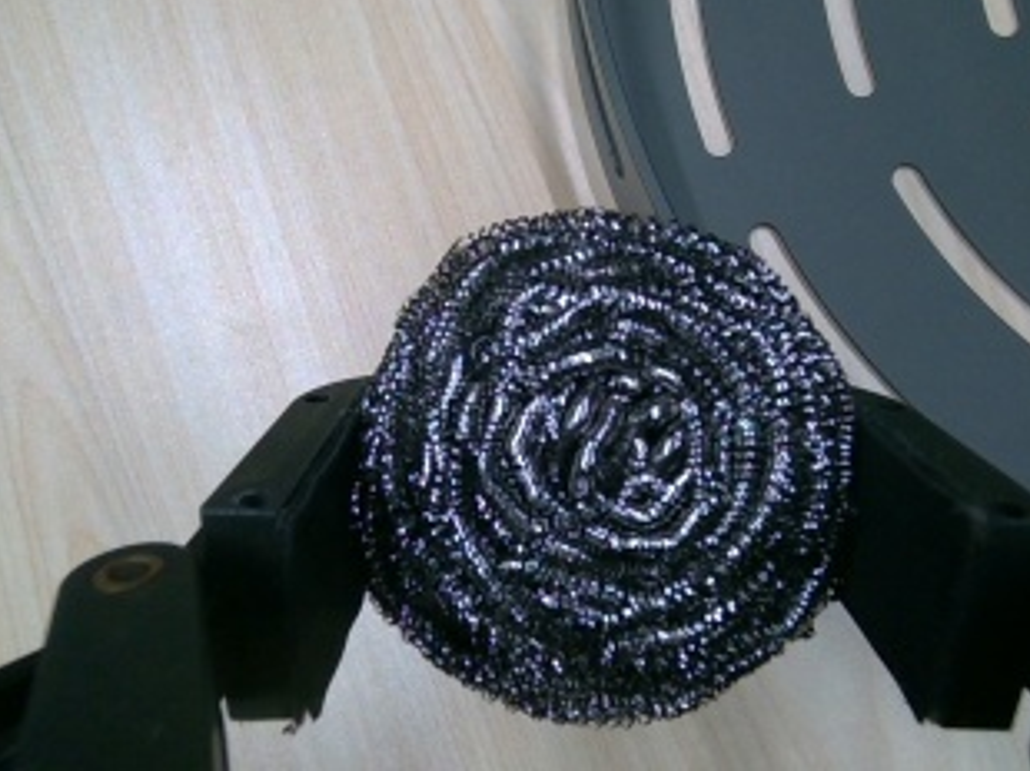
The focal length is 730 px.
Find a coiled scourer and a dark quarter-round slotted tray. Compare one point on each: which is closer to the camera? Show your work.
Coiled scourer: pixel (603, 506), depth ≈ 7.9 cm
Dark quarter-round slotted tray: pixel (985, 187), depth ≈ 18.7 cm
Comparison: 7.9 < 18.7
Closer to the camera: coiled scourer
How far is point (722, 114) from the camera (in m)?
0.19
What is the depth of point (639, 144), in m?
0.19
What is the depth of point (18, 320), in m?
0.20
